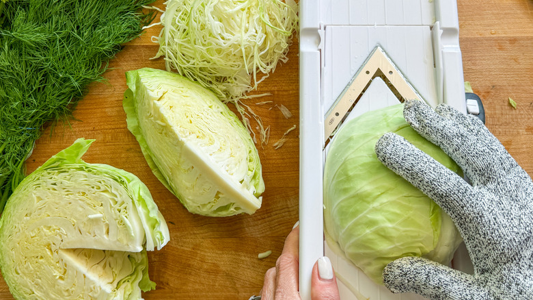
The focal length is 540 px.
**How far is the cabbage @ column 381, row 198 from me, looking through this camera? (in cm) Digits only.**
45

**What's the 3D distance the cabbage @ column 381, row 198 to point column 90, row 32? (in cm) Digits only.**
35

**Tell me how far into the scene point column 90, row 32 sits, measured from the camera. (in cm) Digits only.**
58

**Range to point column 374, row 99? (in cm) Digits only.**
51

**Need depth of point column 85, row 37 from the camera. (in cm) Digits only.**
57

**What is the distance between point column 85, row 37 and point column 374, row 99, measured point to point? (in cm) Digits only.**
31

**Can you tell how far point column 44, row 96 is from the camera? (in cm) Digits only.**
57

